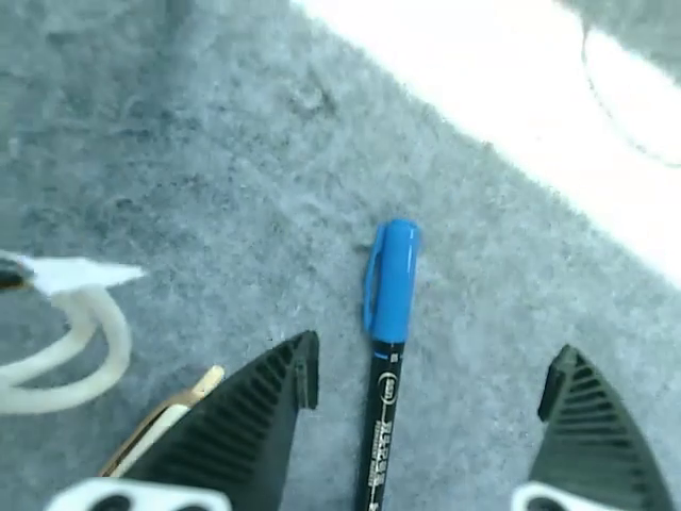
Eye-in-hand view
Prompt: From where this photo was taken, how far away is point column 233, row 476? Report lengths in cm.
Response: Roughly 8.1 cm.

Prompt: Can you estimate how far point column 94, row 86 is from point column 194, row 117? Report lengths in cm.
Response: It comes to 3.2 cm.

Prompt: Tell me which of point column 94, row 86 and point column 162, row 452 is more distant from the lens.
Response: Point column 94, row 86, by depth.

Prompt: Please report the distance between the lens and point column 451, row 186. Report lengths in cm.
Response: Maybe 16.6 cm.

